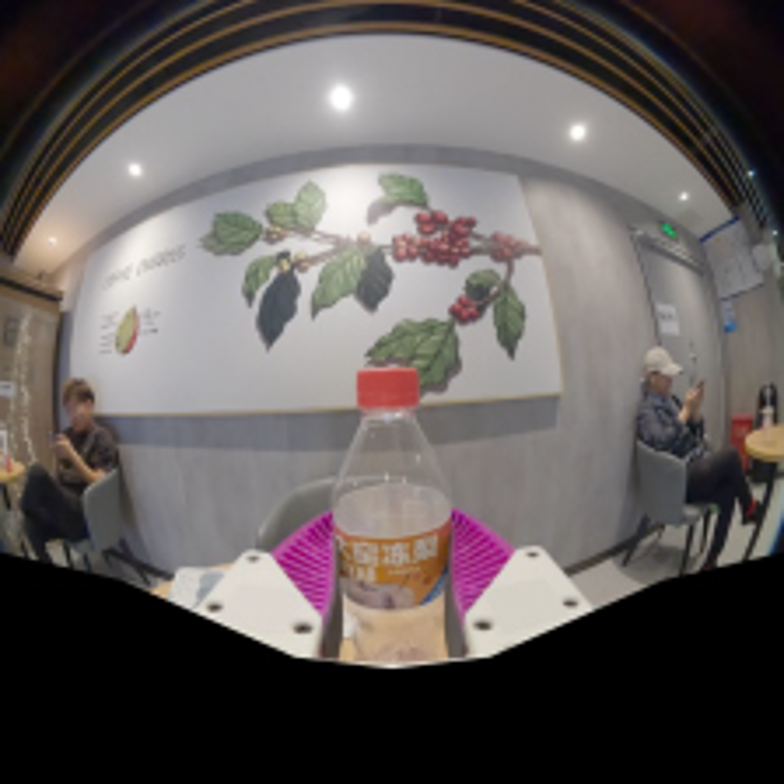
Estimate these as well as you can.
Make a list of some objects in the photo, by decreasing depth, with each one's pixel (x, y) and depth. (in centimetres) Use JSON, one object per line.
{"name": "coffee plant wall picture", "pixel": [288, 288], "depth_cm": 124.2}
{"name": "gray chair", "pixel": [309, 502], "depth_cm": 99.1}

